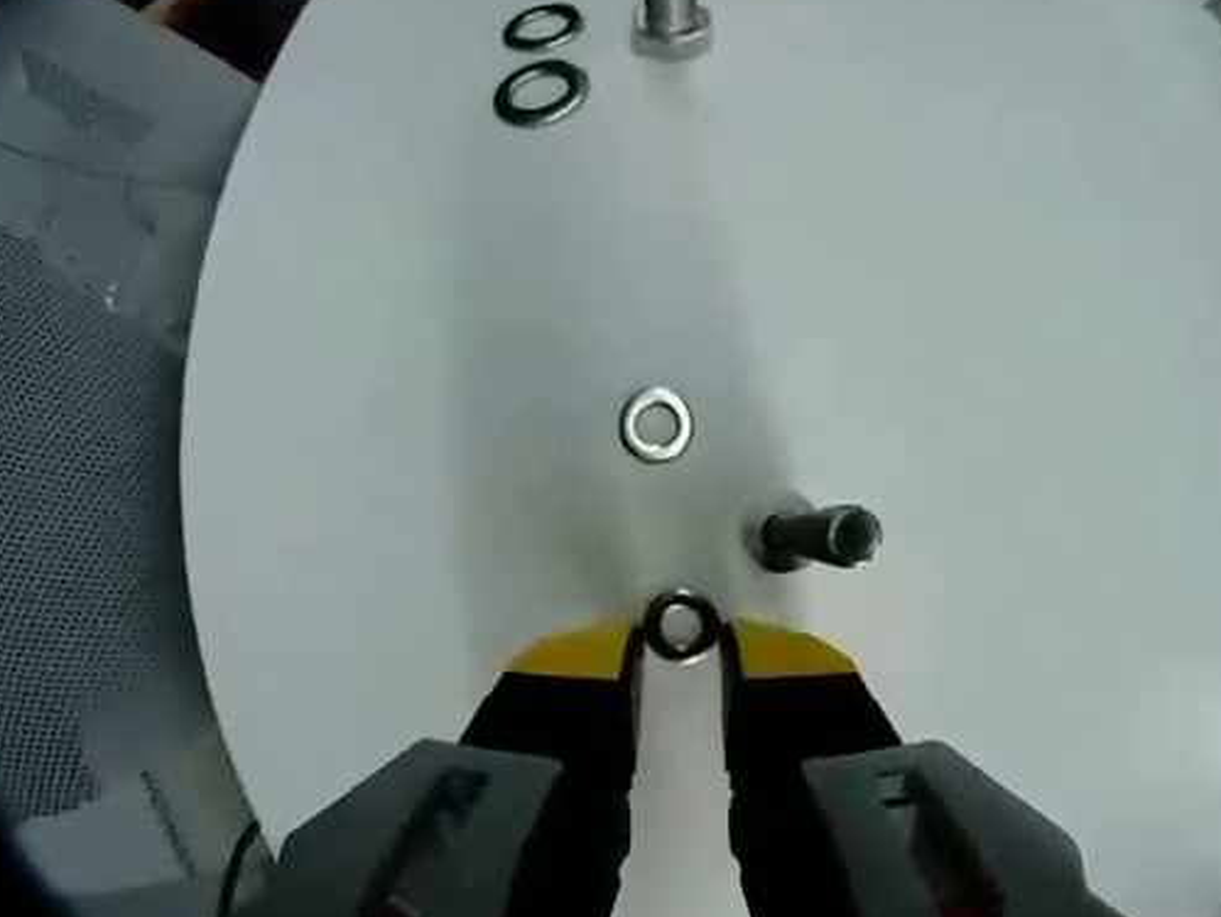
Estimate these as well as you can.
In the actual world, the small steel washer at column 523, row 116 is how far from the small silver washer at column 655, row 398? Give it in cm. Answer in a sentence.

Measured in 3D, the distance from the small steel washer at column 523, row 116 to the small silver washer at column 655, row 398 is 11.5 cm.

depth from camera for the small silver washer at column 655, row 398
Give it in cm. Answer in a sentence.

The range from the camera to the small silver washer at column 655, row 398 is 13.7 cm.

The small silver washer at column 655, row 398 width? Give it in cm. Answer in a sentence.

Edge to edge, the small silver washer at column 655, row 398 spans 1.8 cm.

Give me the depth of the small steel washer at column 523, row 116. Give it in cm. Answer in a sentence.

The small steel washer at column 523, row 116 sits 16.3 cm from the camera.

